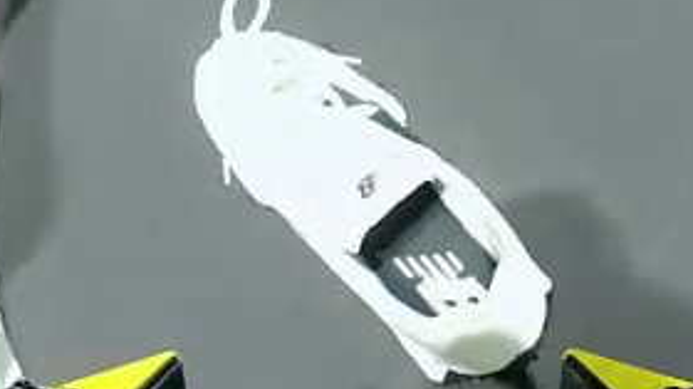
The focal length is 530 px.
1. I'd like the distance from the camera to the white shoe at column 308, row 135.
Somewhere near 27.4 centimeters.
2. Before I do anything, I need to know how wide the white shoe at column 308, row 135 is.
I'd say 7.4 centimeters.
